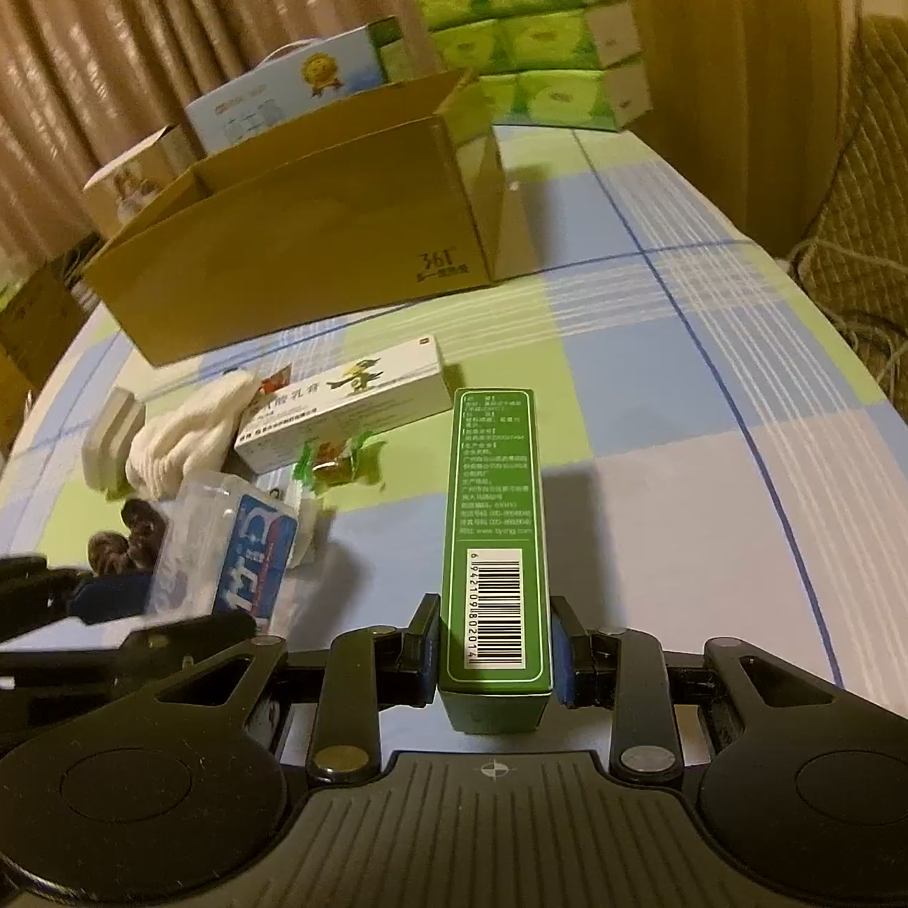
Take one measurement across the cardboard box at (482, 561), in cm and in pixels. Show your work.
Real span ~ 2.4 cm
Opposite edges: (444, 561), (545, 561)
Apparent span = 545 - 444 = 101 px
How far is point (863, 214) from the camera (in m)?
0.57
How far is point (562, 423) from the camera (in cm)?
26.1
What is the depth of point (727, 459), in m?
0.23
